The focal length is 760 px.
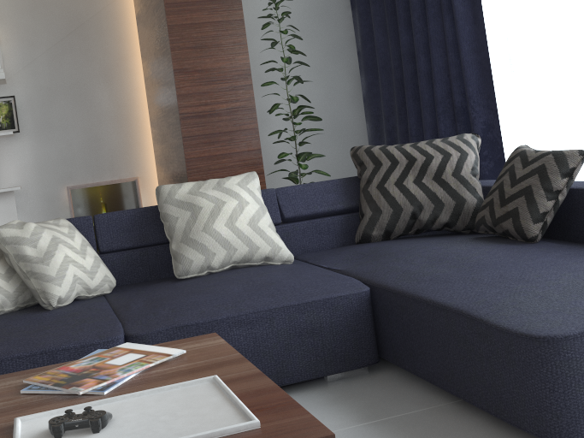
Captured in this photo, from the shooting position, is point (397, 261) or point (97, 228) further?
point (97, 228)

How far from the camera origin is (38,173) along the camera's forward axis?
5.06 m

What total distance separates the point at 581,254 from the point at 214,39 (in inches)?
97.0

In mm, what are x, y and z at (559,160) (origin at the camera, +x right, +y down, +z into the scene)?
(977, -218, 2841)

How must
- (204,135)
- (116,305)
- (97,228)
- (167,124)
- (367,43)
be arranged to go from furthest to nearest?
(367,43) → (167,124) → (204,135) → (97,228) → (116,305)

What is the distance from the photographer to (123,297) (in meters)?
2.86

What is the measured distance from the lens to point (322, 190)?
352cm

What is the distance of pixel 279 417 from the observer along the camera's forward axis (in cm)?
133

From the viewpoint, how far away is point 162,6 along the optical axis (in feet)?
13.8

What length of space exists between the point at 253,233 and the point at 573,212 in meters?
1.21

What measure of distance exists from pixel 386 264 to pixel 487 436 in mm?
856

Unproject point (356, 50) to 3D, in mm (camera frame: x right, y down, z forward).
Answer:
(481, -1270, 5655)

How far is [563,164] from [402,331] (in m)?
0.92

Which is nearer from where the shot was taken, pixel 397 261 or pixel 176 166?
pixel 397 261

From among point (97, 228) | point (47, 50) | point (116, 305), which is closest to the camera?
point (116, 305)

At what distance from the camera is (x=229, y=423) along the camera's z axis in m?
1.31

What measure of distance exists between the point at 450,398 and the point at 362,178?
4.51ft

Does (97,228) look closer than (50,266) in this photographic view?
No

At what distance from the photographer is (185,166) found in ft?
13.8

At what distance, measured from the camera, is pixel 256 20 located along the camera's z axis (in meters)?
5.39

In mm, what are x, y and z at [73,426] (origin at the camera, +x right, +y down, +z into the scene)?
(-388, 367, 1341)

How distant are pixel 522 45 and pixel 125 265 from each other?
237 centimetres

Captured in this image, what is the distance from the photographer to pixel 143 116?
5.27 m
